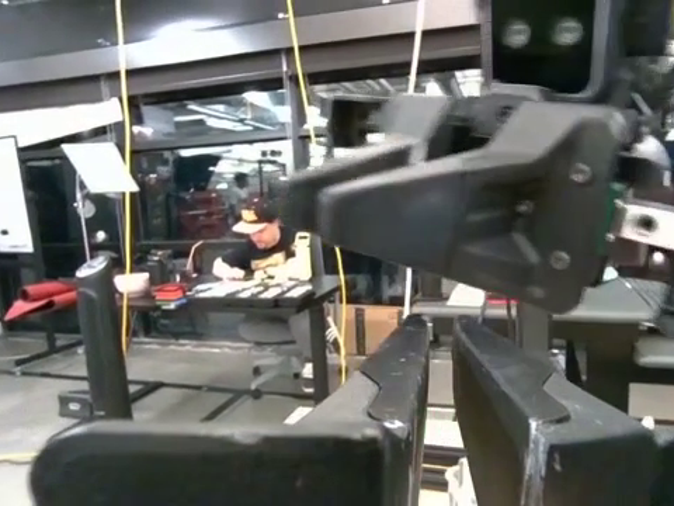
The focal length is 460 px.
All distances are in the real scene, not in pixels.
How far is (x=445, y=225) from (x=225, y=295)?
2.048 metres

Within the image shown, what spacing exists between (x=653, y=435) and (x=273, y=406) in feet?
9.178

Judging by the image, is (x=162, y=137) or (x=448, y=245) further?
(x=162, y=137)

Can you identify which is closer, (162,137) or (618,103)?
(618,103)

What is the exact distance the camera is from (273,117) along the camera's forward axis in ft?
11.870

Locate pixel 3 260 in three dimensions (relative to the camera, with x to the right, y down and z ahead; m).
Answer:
(-2.613, 0.062, 3.836)

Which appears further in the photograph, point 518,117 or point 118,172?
point 118,172

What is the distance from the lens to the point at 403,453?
2.05 inches

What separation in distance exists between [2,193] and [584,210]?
439.7 cm

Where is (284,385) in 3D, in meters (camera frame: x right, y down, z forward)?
(-0.317, 0.819, 2.841)

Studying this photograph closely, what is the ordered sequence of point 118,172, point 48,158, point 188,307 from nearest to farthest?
point 188,307 < point 118,172 < point 48,158

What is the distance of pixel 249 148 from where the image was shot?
12.177 ft

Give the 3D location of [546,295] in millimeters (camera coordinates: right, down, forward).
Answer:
(67, 14, 139)

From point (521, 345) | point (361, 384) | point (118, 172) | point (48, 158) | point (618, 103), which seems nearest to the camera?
point (361, 384)

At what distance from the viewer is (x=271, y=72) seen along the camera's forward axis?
3.286m

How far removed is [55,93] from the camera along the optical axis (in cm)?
382.5

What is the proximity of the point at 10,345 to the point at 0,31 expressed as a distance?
8.367 ft

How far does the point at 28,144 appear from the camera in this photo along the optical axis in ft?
12.707

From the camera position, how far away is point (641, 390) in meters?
0.965

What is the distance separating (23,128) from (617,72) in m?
4.676

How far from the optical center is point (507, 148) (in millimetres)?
130

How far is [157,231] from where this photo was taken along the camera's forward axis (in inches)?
156.81

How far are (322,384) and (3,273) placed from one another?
3.183 m
